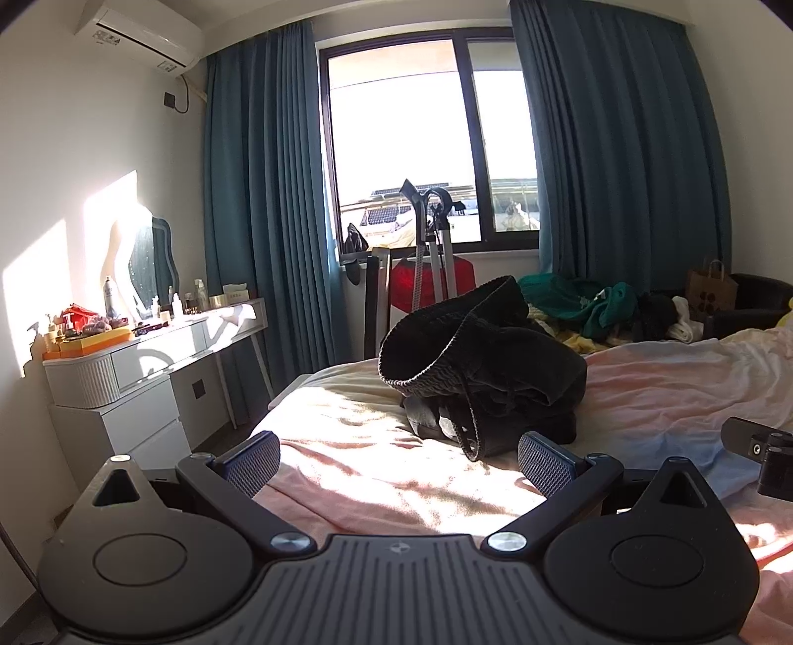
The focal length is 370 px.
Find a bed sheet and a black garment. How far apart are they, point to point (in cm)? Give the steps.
Bed sheet: at (353, 471), depth ≈ 45.9 cm
Black garment: at (483, 372), depth ≈ 44.3 cm
Gap across the image ≈ 20.9 cm
Depth gap = 45.9 - 44.3 = 1.6 cm
Total distance = √(gap across the image² + depth gap²) = √(20.9² + 1.6²) = 21.0 cm
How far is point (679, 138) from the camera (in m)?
1.37
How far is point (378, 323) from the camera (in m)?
1.25
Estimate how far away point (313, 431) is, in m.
0.56
